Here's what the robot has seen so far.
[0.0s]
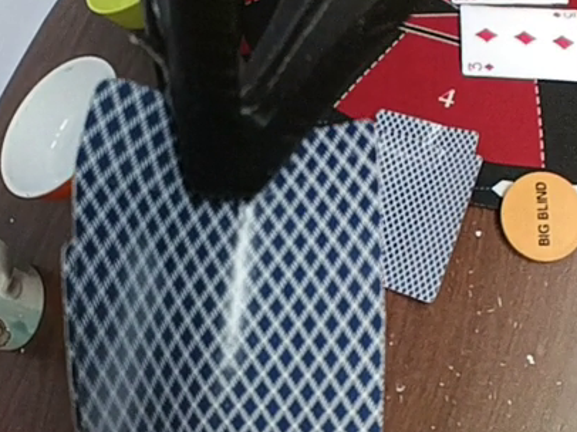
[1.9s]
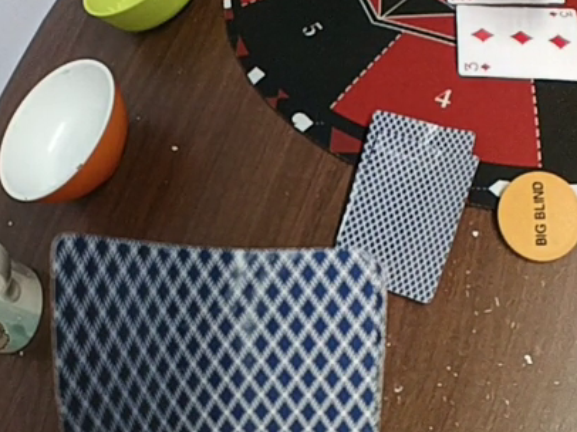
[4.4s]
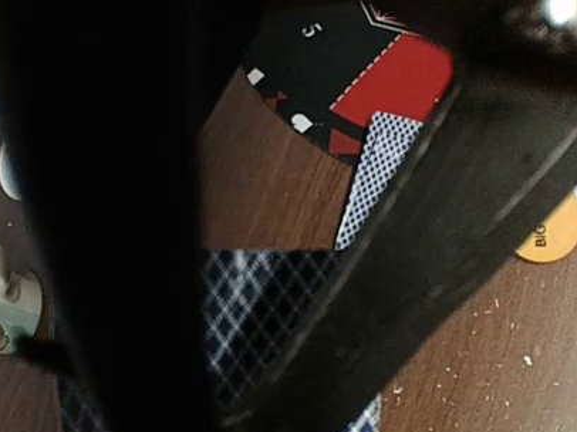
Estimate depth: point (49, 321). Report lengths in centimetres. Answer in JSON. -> {"value_cm": 32.4}
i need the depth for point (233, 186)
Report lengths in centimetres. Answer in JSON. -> {"value_cm": 30.8}
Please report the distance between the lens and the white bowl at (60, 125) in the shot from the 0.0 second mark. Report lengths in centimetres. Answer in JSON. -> {"value_cm": 35.5}
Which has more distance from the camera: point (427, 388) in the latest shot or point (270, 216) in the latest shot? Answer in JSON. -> {"value": "point (270, 216) in the latest shot"}
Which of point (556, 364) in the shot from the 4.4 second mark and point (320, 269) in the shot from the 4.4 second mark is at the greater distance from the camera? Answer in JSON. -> {"value": "point (556, 364) in the shot from the 4.4 second mark"}
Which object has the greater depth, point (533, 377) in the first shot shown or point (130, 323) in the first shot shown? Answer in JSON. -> {"value": "point (533, 377) in the first shot shown"}
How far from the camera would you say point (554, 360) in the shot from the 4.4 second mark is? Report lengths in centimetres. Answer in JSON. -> {"value_cm": 20.9}
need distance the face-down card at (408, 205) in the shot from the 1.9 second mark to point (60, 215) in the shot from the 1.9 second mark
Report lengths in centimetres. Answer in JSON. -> {"value_cm": 26.9}
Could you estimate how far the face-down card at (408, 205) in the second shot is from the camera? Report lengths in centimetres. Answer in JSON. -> {"value_cm": 26.0}
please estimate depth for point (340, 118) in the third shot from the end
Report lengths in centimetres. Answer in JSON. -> {"value_cm": 29.5}
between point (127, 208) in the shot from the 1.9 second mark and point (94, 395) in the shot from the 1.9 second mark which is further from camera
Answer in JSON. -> {"value": "point (127, 208) in the shot from the 1.9 second mark"}
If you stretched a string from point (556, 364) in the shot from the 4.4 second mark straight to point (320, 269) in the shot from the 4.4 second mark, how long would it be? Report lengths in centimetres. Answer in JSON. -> {"value_cm": 19.5}
